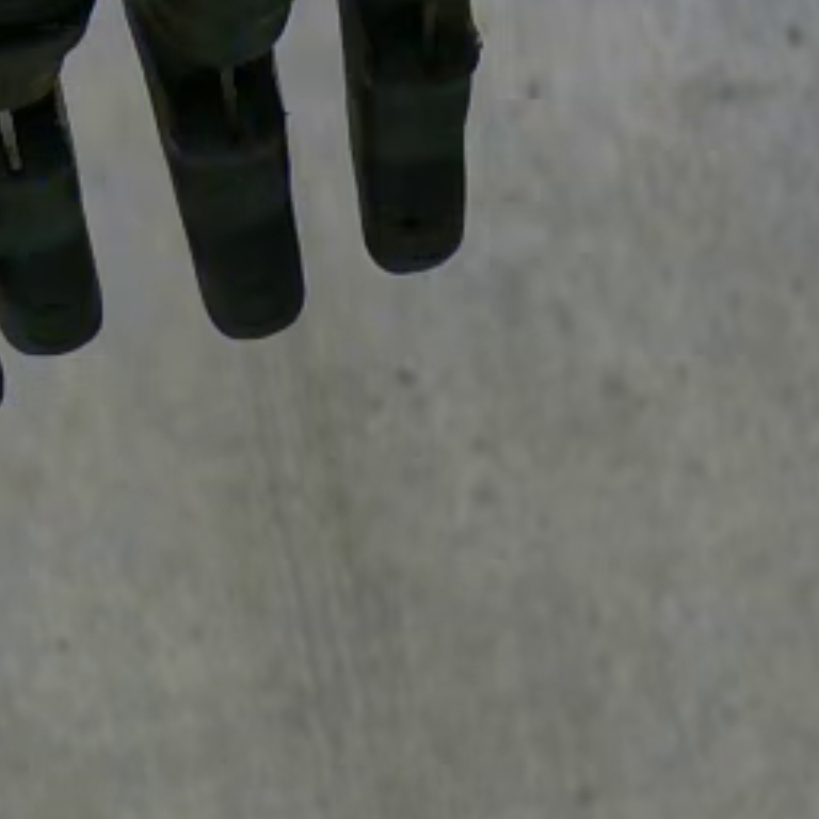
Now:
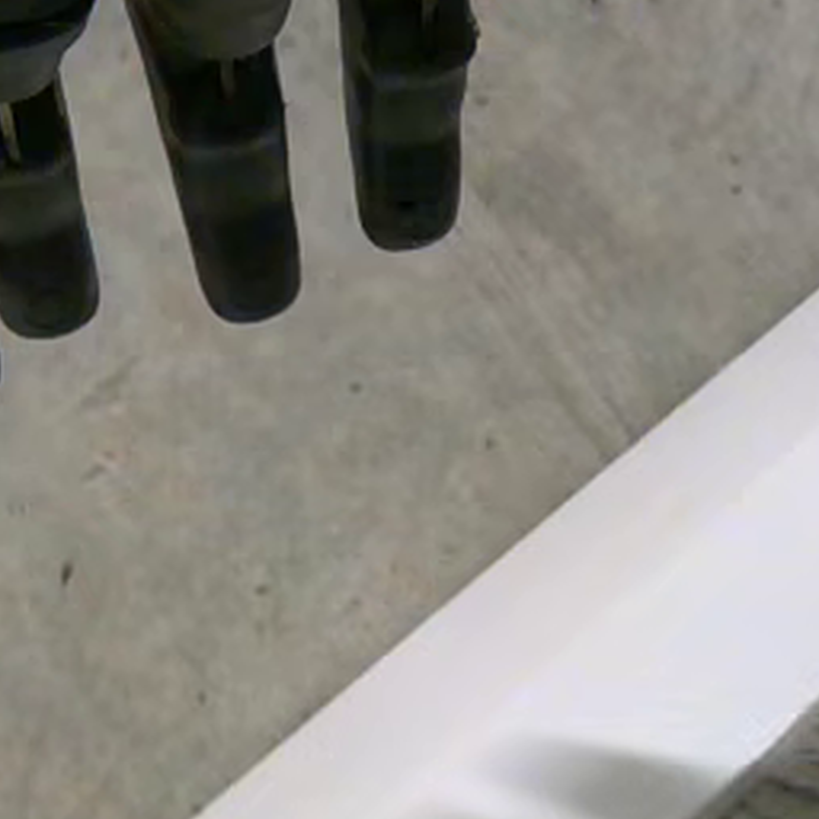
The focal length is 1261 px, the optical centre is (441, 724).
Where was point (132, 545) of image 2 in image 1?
[6, 698]
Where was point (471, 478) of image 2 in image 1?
[283, 676]
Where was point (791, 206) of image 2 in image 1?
[585, 487]
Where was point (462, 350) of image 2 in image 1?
[294, 574]
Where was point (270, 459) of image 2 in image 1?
[125, 643]
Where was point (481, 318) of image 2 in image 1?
[314, 550]
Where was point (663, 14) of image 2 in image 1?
[512, 317]
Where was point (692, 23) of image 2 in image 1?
[535, 327]
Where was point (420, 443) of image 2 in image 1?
[247, 644]
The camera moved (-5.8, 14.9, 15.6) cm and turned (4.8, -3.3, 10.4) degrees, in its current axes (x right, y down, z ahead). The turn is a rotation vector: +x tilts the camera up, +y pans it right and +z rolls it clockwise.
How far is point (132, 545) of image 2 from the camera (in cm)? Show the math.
Same point in image 1: (6, 698)
Lens distortion: small
With the camera's turn undone = (6, 698) rotated by (-4.8, 3.3, -10.4) degrees = (96, 874)
Parallax in y = 874 - 545 = 329 px
Pixels from centre = 874 - 724 = 150 px
Depth = (focal length * move down - pixels from centre * move ahead) / parallax = (1261 * 14.9 - 150 * 15.6) / 329 = (18788.9 - 2340) / 329 = 16448.9 / 329 = 50.0 cm
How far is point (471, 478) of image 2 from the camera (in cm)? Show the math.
Same point in image 1: (283, 676)
Lens distortion: small
With the camera's turn undone = (283, 676) rotated by (-4.8, 3.3, -10.4) degrees = (359, 804)
Parallax in y = 804 - 478 = 326 px
Pixels from centre = 804 - 724 = 80 px
Depth = (focal length * move down - pixels from centre * move ahead) / parallax = (1261 * 14.9 - 80 * 15.6) / 326 = (18788.9 - 1248) / 326 = 17540.9 / 326 = 53.8 cm
